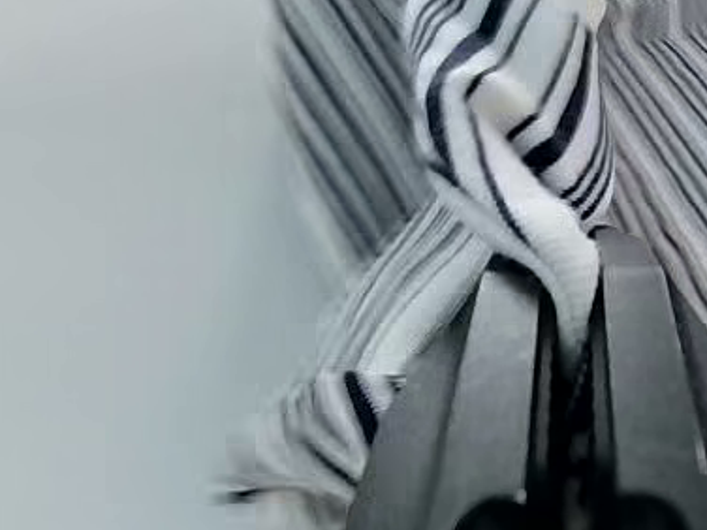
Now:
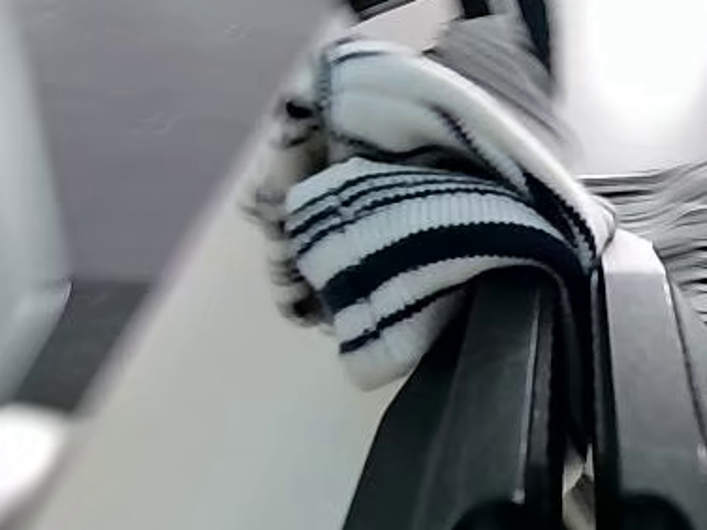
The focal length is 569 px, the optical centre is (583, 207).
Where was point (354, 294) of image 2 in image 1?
on the gripper
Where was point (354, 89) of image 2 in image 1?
moved
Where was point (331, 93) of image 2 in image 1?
moved
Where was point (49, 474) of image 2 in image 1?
out of view
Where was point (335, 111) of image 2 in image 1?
moved
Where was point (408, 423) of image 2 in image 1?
on the gripper
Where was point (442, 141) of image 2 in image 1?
moved
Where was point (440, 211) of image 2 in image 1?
moved
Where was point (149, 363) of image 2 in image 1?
out of view
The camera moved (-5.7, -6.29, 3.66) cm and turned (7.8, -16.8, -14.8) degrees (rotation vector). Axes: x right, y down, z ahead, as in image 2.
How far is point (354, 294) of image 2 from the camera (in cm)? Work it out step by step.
Match in image 1: it moves with the camera, so can't triangulate
Estimated depth ≈ 7.3 cm
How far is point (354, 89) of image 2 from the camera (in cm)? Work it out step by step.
Match in image 1: it moved, so can't triangulate
Estimated depth ≈ 8.2 cm
